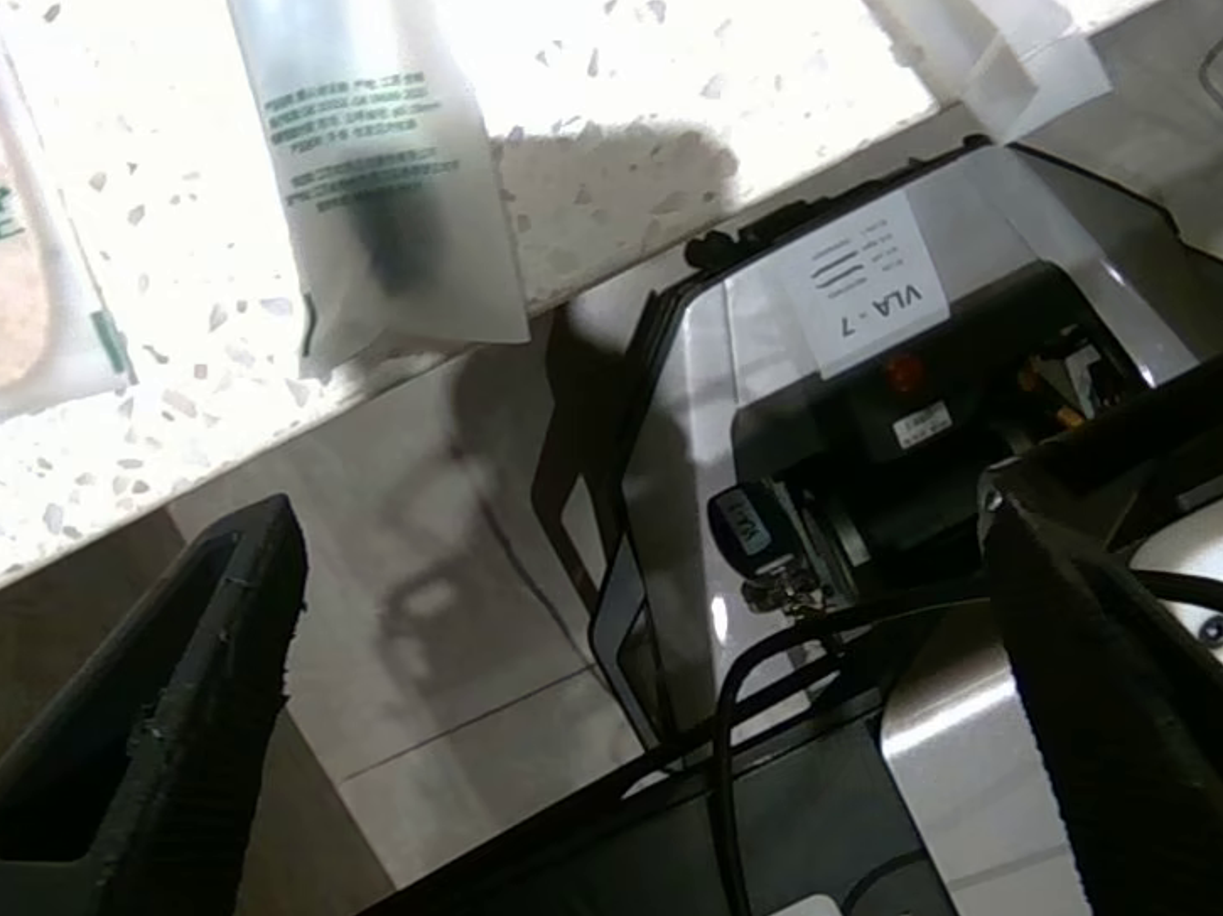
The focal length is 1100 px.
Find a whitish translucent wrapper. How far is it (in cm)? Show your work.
Pixel: (360, 85)
Edges: (276, 177), (484, 133)
Apparent size = sqrt((484 - 276)**2 + (177 - 133)**2) = 213 px
Physical size ~ 3.1 cm
Depth = focal length * physical size / apparent size = 1100 * 3.1 / 213 = 16.0 cm
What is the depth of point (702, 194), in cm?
17.7
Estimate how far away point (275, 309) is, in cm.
18.0
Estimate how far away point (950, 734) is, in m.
0.28
